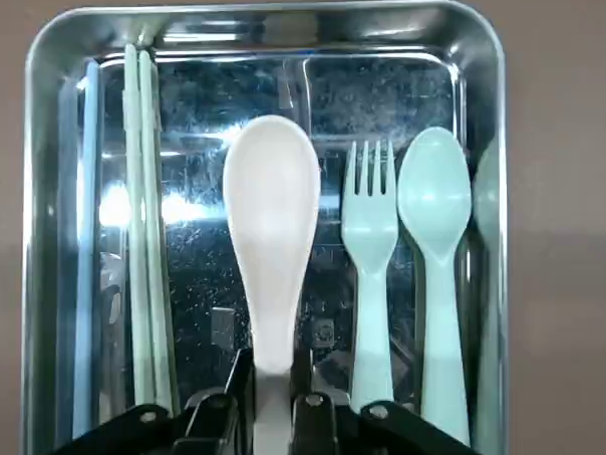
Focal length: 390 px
Say the depth of pixel 490,128. Report lengths in inches. Round it.
7in from the camera.
Depth order question: does the white spoon at 271,229 come after the cutlery box at 37,237 going away from the camera?
no
From this vantage point, how far off is the pale green fork at 370,237 in inches? Round it.
Depth: 7in.
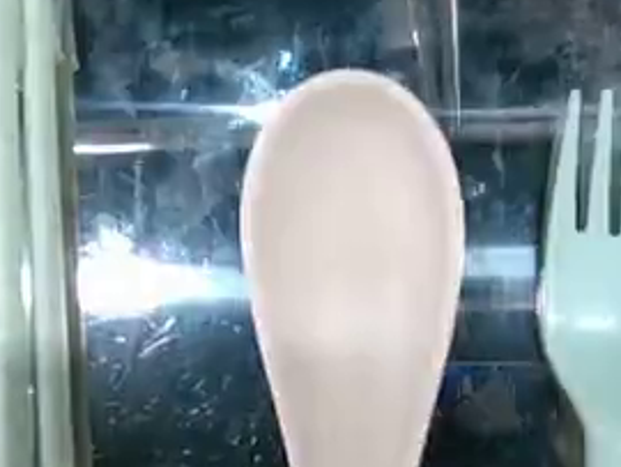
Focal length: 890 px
Say the depth of the chopsticks at 21,334. Report lengths in inches. Round it.
7in from the camera.
Depth order question: does pixel 286,83 come after the fork at 615,311 going away from the camera?
yes
From this vantage point, how far off is pixel 123,219 in inches? Round it.
Depth: 7in.
